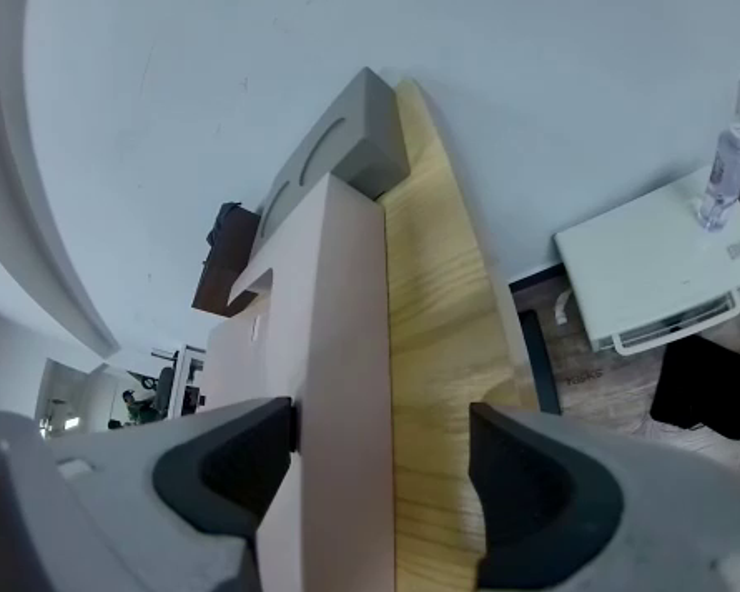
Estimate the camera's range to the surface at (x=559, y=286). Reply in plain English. The depth of the surface at (x=559, y=286) is 0.688 metres.
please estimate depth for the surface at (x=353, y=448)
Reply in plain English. Along the camera's viewing axis, the surface at (x=353, y=448) is 0.117 metres out.
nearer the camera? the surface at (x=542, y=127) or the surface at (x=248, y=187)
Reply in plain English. Comparing the surface at (x=542, y=127) with the surface at (x=248, y=187), the nearer to the camera is the surface at (x=542, y=127).
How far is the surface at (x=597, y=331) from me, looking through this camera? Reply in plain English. In this image, the depth of the surface at (x=597, y=331) is roughly 0.416 metres.
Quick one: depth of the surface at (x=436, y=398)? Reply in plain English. The range from the camera to the surface at (x=436, y=398) is 0.124 metres.
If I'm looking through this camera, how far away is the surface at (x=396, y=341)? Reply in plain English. The range from the camera to the surface at (x=396, y=341) is 0.155 metres.
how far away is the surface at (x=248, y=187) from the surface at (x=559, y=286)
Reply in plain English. The vector from the surface at (x=559, y=286) to the surface at (x=248, y=187) has a length of 0.893 metres.
